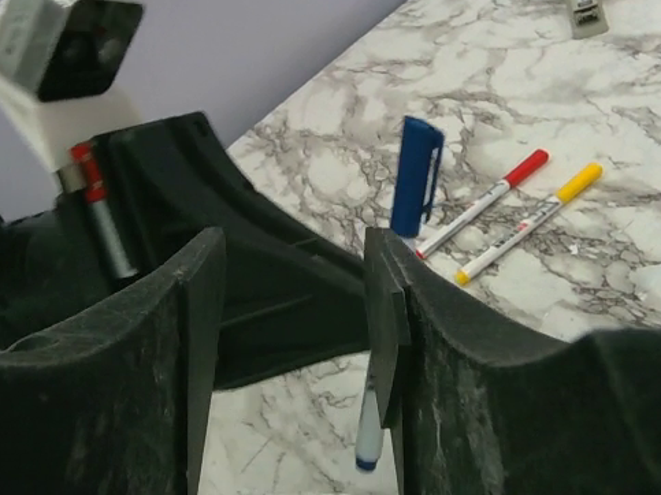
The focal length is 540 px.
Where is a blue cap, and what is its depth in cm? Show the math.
Position in the image: (422, 140)
Edge pixels: (409, 236), (425, 122)
Size in pixels = sqrt((425 - 409)**2 + (236 - 122)**2) = 115 px
True size ~ 3.9 cm
Distance = focal length * true size / size in pixels = 540 * 3.9 / 115 = 18.3 cm
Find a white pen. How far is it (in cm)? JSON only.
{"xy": [589, 174], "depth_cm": 40.7}
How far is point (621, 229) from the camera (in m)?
0.373
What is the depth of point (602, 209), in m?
0.391
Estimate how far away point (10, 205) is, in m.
0.639
